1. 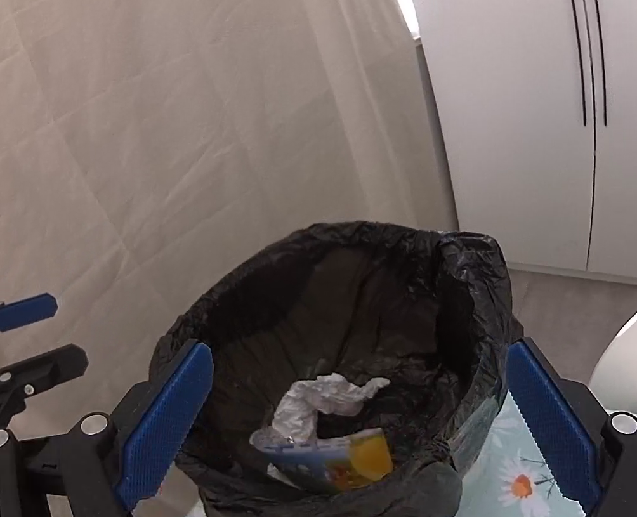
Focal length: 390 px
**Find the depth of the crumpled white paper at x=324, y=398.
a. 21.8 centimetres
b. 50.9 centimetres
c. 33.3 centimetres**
c.

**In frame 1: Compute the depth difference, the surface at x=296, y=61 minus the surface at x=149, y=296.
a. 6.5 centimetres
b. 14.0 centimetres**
b.

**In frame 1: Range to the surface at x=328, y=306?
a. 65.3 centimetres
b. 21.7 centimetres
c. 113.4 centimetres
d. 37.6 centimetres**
d.

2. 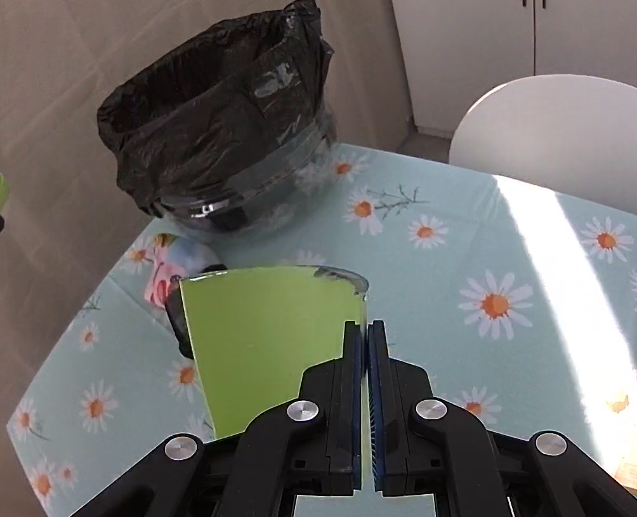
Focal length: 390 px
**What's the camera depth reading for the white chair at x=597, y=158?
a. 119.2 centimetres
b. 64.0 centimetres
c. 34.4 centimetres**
c.

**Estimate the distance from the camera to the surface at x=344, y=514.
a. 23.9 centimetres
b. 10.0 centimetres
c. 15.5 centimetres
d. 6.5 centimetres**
a.

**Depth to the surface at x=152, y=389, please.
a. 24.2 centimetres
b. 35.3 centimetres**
b.

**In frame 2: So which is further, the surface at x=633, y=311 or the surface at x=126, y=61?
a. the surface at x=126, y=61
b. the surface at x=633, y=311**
a.

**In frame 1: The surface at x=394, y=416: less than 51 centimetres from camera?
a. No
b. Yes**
b.

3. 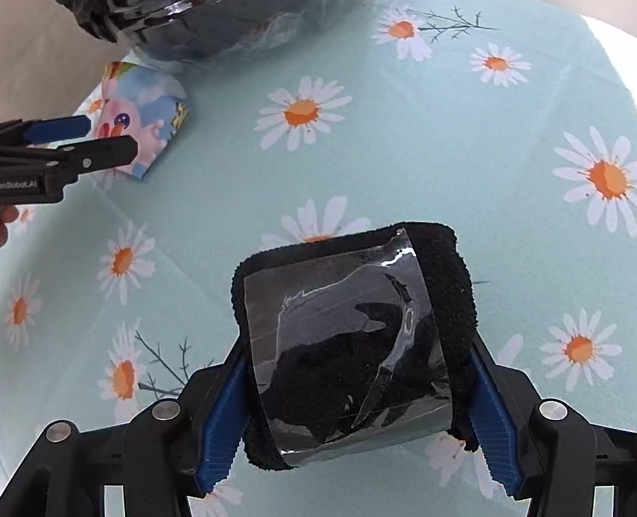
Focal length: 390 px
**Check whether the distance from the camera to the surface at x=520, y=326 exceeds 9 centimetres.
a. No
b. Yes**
b.

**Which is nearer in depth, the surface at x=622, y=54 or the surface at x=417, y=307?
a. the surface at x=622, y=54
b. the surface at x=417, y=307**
b.

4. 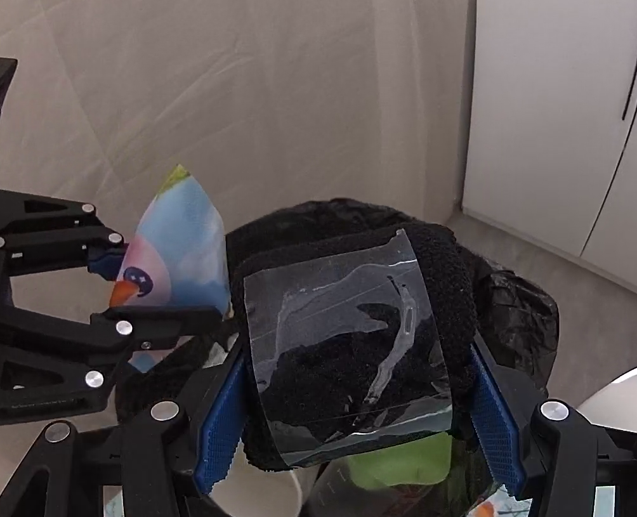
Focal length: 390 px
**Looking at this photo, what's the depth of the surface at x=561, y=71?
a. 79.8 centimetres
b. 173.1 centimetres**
a.

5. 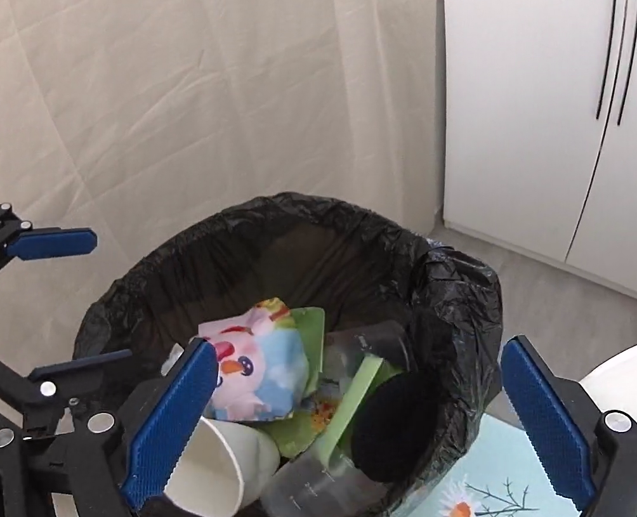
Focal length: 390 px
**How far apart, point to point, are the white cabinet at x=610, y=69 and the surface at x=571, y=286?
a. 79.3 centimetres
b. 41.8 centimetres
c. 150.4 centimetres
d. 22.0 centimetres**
a.

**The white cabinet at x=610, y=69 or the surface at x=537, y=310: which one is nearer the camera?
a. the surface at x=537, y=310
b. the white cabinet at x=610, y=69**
b.

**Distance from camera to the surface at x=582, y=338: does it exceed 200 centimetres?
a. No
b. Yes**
a.

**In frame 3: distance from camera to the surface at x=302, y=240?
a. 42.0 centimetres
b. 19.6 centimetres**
b.

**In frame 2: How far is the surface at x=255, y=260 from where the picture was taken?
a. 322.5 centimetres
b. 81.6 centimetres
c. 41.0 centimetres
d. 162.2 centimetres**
c.

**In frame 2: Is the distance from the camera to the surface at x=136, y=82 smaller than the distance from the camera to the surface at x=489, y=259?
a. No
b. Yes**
a.

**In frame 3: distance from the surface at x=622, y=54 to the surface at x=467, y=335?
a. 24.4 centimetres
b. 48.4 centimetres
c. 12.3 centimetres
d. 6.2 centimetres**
a.

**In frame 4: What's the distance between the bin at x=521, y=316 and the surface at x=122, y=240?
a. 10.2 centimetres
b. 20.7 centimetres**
b.

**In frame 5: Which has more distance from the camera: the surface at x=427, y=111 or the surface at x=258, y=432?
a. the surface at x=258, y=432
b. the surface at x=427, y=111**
b.

